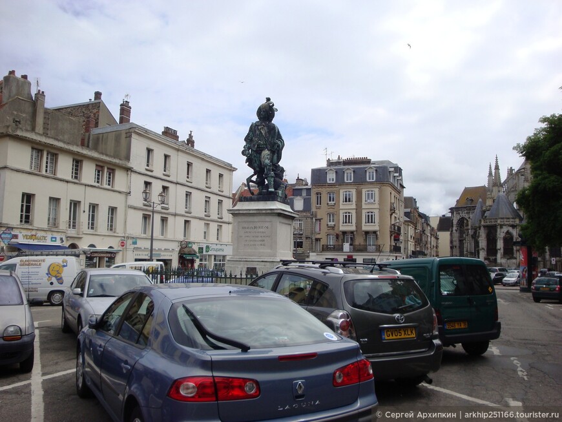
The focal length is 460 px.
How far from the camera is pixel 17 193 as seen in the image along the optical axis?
2770cm

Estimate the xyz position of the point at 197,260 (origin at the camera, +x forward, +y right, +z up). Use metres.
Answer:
(43.50, -7.97, -4.74)

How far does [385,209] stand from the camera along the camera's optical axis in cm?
5681

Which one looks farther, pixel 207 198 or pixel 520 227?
pixel 207 198

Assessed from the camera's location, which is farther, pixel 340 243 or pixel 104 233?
pixel 340 243

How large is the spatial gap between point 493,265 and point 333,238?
119ft

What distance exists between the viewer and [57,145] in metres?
29.9

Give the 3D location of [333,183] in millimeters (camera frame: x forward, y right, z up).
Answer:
(58781, 6694, 3576)

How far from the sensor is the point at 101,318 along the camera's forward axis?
202 inches

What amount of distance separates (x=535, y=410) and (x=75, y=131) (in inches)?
1470

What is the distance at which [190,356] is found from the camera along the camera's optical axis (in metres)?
3.19

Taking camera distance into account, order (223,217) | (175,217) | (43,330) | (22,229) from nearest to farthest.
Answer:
(43,330) → (22,229) → (175,217) → (223,217)

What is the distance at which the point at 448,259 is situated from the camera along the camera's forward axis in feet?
27.1

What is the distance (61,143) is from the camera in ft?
99.2

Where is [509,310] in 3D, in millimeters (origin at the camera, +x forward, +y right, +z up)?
(18219, 9111, -3969)

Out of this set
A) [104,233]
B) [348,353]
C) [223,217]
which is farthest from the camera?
[223,217]

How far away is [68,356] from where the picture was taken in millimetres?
8188

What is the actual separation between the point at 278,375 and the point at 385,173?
182ft

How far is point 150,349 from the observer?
362 centimetres

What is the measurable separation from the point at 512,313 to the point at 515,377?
11541mm

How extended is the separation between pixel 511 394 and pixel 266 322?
4068 mm

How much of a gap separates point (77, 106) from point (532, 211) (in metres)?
37.8
